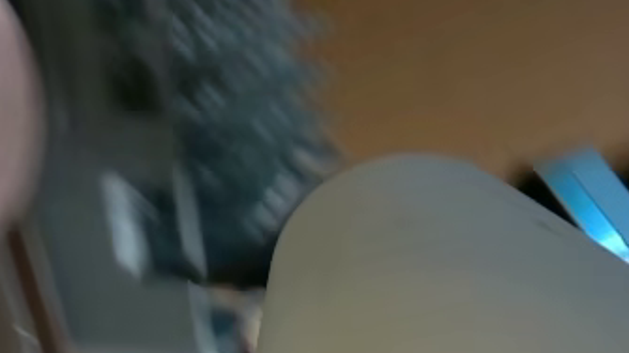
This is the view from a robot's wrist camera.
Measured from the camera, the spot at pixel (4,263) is 0.323 m away.
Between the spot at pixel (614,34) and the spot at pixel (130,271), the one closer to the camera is the spot at pixel (130,271).
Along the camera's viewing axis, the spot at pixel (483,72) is 0.813 m out.
